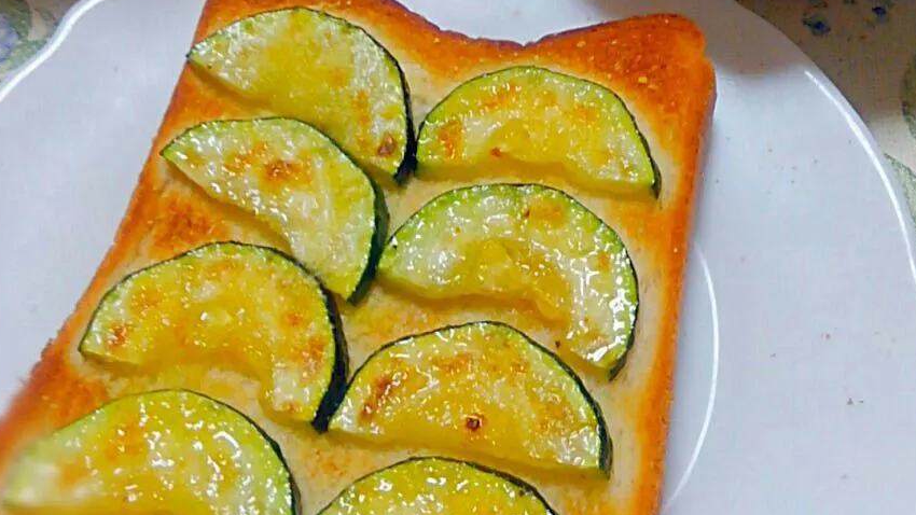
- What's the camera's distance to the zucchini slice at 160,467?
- 32.1 centimeters.
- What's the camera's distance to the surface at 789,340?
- 35.2 centimeters.
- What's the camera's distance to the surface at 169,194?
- 35.6 centimeters.
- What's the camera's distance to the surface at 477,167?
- 35.5 centimeters.
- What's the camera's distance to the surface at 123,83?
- 38.0 centimeters.
